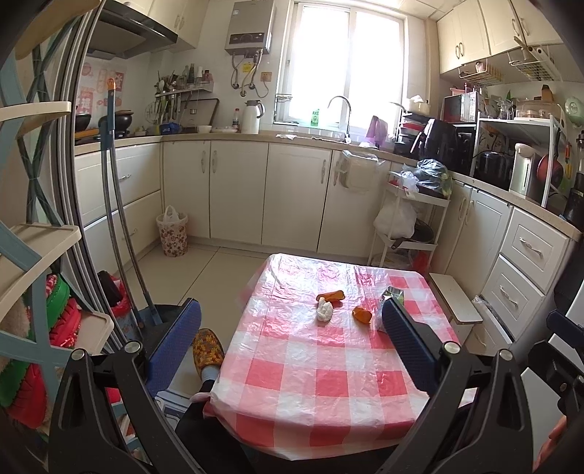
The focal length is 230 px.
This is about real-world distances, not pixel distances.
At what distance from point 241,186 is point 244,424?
4.193 feet

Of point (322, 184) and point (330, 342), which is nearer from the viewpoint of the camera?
point (330, 342)

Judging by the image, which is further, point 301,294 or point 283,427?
point 301,294

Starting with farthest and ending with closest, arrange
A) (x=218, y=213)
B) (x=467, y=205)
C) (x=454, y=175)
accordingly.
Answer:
(x=218, y=213)
(x=454, y=175)
(x=467, y=205)

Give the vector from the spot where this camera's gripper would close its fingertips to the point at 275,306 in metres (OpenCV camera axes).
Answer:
(-0.031, 0.119, 0.346)

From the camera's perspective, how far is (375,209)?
1.294 m

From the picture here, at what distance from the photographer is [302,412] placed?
0.822 feet

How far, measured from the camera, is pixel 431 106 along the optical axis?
1365 mm

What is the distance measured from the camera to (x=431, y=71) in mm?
1228

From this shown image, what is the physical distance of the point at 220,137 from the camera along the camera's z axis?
48.16 inches

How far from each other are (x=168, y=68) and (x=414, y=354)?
7.639 ft

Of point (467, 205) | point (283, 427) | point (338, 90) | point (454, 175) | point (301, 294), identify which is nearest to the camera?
point (283, 427)

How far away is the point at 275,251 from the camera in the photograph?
4.944 feet

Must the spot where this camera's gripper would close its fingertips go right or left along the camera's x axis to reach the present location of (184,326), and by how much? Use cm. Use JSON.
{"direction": "left", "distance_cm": 4.8}

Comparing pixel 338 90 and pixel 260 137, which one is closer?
pixel 260 137

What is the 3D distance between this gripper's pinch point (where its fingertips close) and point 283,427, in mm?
257

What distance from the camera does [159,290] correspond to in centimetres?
104.1

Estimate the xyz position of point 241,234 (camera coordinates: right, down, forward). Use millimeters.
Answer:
(-325, -9, 1482)

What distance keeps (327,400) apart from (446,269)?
1.156m

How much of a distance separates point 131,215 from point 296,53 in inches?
71.09

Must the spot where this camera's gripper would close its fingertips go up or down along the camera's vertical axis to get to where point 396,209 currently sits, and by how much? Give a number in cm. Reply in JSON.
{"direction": "up", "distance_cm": 17.5}

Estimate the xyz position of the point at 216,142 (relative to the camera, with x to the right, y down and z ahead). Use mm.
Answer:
(-448, -576, 1234)

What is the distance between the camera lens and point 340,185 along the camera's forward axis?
127.8 cm

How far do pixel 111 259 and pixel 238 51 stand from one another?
175.1cm

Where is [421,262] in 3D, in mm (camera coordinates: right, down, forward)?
(807, 160, 1209)

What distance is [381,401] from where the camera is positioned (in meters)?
0.265

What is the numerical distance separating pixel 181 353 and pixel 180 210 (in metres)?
1.545
